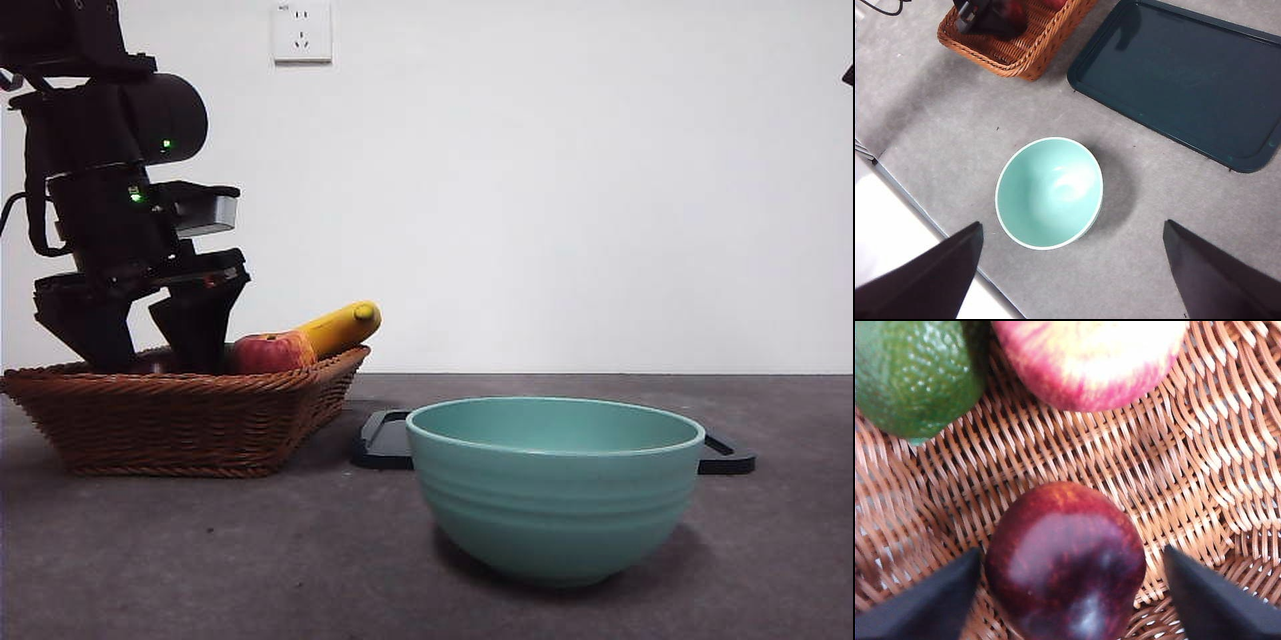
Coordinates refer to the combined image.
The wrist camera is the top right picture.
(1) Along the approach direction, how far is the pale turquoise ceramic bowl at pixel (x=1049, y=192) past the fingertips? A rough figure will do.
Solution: approx. 22 centimetres
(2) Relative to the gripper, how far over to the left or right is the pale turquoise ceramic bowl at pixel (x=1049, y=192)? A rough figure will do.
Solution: 3 centimetres left
